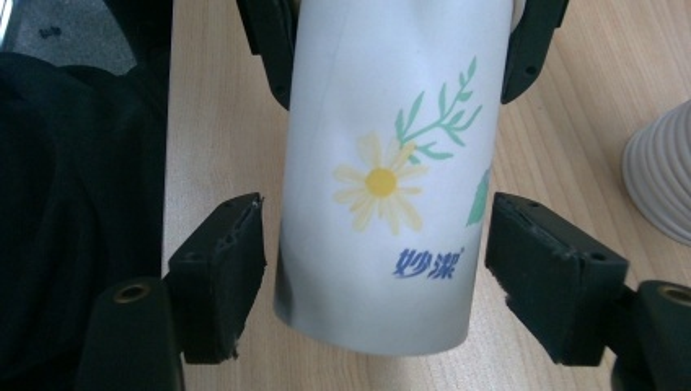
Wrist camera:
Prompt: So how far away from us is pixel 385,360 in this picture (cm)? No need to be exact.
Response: The camera is separated from pixel 385,360 by 15 cm.

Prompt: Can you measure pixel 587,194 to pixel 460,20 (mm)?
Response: A straight line from pixel 587,194 to pixel 460,20 would be 156 mm long.

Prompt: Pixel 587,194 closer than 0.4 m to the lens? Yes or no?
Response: yes

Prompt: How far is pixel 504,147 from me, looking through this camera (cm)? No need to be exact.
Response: Seen from the camera, pixel 504,147 lies at a depth of 19 cm.

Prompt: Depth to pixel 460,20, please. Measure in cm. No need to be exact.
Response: Pixel 460,20 appears at a camera distance of 7 cm.

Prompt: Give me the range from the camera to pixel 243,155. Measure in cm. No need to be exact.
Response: The distance from the camera to pixel 243,155 is 18 cm.

